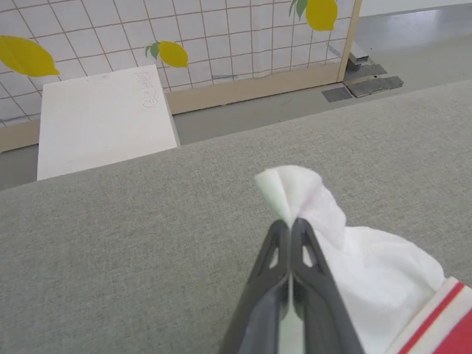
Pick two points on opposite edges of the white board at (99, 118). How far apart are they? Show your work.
Physical size ≈ 22.7 cm
Opposite edges: (39, 133), (167, 103)
Size in the image = √((167 - 39)² + (133 - 103)²) = 131 px
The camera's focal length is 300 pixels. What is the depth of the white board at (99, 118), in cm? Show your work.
Depth = focal length · physical size / size in the image = 300 · 22.7 / 131 = 52.0 cm
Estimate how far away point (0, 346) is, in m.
0.153
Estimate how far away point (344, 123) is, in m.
0.266
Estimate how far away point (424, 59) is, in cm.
97.4
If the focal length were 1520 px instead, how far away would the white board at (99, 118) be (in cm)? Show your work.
Depth = focal length · physical size / size in the image = 1520 · 22.7 / 131 = 263.4 cm
